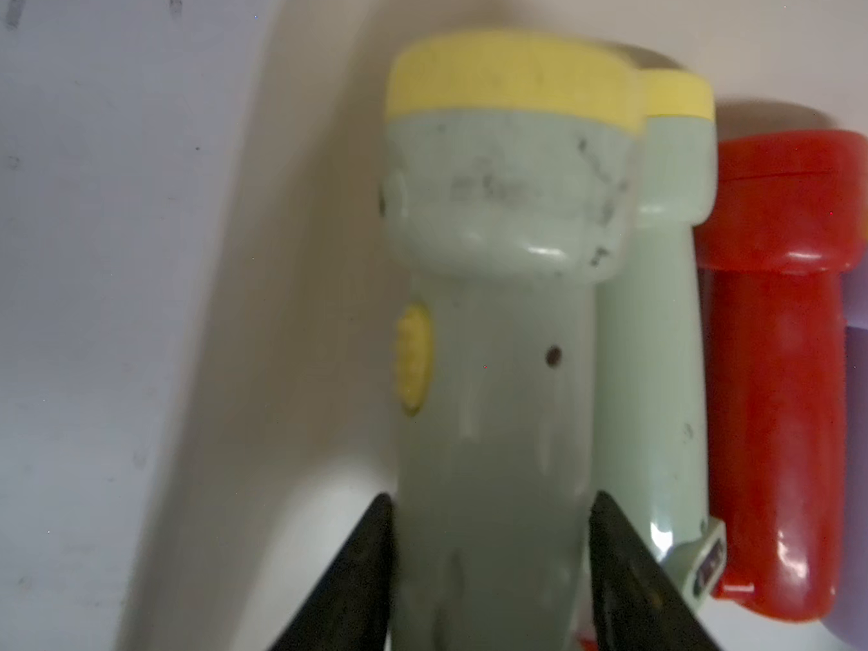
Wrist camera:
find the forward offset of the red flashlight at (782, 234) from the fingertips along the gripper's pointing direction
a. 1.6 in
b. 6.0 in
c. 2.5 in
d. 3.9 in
a. 1.6 in
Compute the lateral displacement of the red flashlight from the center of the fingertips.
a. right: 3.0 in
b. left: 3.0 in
a. right: 3.0 in
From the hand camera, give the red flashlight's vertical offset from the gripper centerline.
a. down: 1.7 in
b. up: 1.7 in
b. up: 1.7 in
